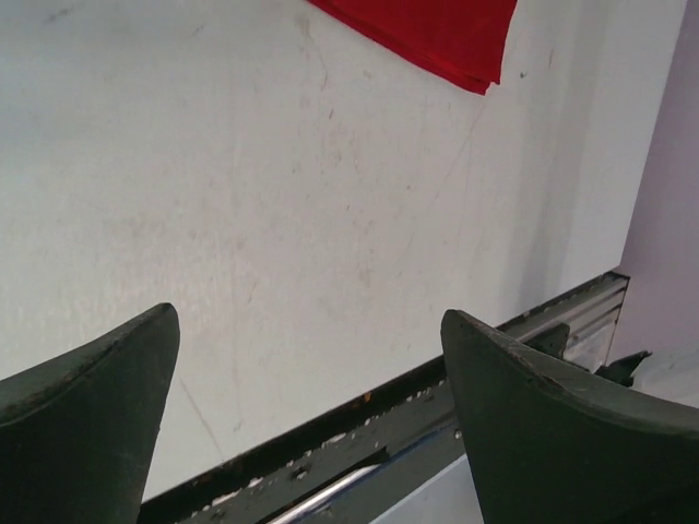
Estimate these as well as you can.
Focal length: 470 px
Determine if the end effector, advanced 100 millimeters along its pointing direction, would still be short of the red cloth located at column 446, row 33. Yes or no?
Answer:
Yes.
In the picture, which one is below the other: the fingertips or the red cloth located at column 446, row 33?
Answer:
The fingertips.
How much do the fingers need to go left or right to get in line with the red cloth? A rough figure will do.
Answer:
96 millimeters to the right.
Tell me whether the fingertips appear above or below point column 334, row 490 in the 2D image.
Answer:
Above.
